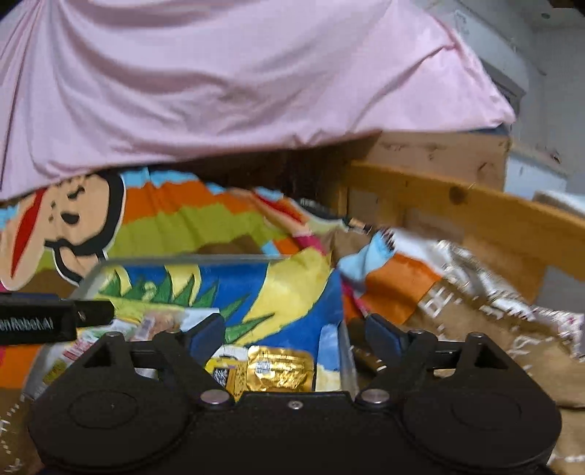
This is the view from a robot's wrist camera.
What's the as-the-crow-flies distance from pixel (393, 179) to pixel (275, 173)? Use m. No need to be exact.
0.39 m
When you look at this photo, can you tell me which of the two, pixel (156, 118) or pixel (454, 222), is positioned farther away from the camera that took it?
pixel (156, 118)
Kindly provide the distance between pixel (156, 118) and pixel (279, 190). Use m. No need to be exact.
0.36 m
